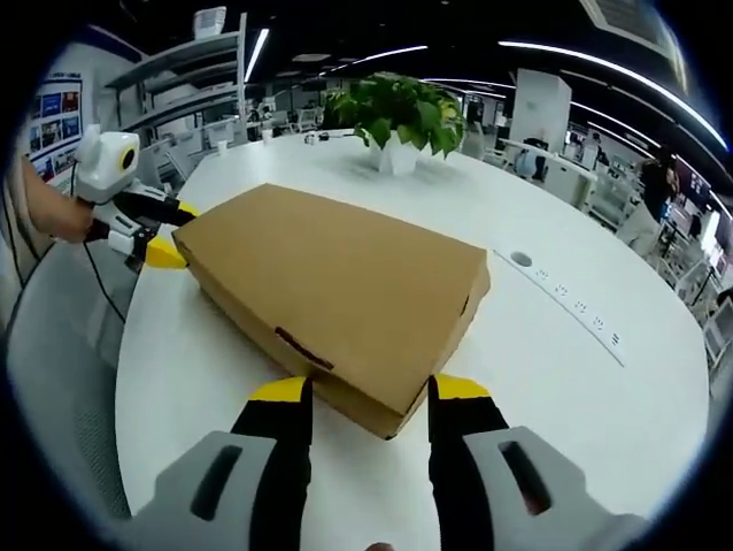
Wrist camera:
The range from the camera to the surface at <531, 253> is 35 centimetres.
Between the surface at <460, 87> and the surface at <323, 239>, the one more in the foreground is the surface at <323, 239>.
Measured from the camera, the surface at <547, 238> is 40 centimetres away.
